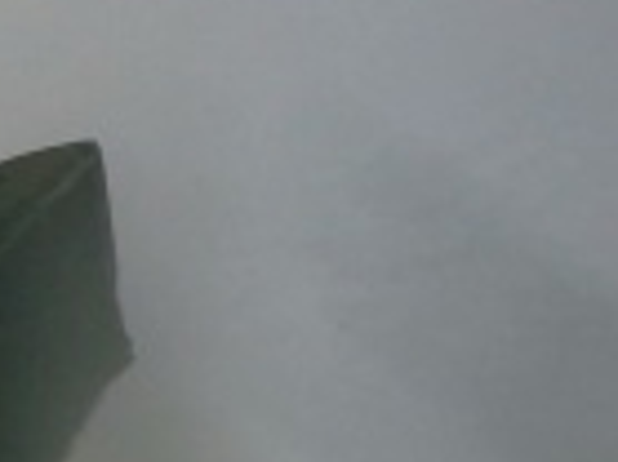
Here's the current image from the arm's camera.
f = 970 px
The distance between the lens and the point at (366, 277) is 14.2 centimeters.
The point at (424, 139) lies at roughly 14.7 centimeters from the camera.
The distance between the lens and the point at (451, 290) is 13.7 centimeters.
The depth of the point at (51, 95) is 17.3 centimeters.
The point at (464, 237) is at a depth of 13.9 centimeters.
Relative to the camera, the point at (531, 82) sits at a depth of 14.5 centimeters.
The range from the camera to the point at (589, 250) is 13.2 centimeters.
